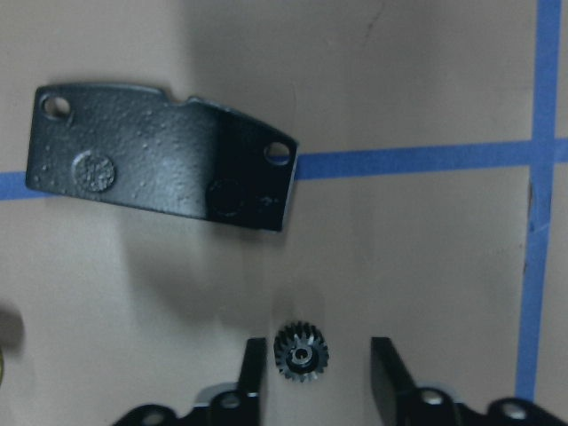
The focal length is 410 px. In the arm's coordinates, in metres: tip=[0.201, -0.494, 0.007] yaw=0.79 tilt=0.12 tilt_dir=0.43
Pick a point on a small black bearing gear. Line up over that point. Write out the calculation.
Small black bearing gear: pixel (300, 346)
Where the gripper would land: (315, 354)
Offset right in the image ≈ -0.006 m
Offset up in the image ≈ 0.004 m
Image right, in the arm's axes = (cos(yaw), sin(yaw)) = (cos(0.79), sin(0.79)) = (0.704, 0.710)
Image up, in the arm's axes = (-sin(yaw), cos(yaw)) = (-0.710, 0.704)
Move = offset right × image right + offset up × image up = -0.006 × (0.704, 0.710) + 0.004 × (-0.710, 0.704) = (-0.007, -0.001) m
New position = tip + move = (0.201, -0.494) + (-0.007, -0.001) = (0.194, -0.495) m
Length of the move = √((-0.007)² + (-0.001)²) = 0.007 m
Lined up before moving (within 0.02 m)? 0.007 < 0.02, so yes
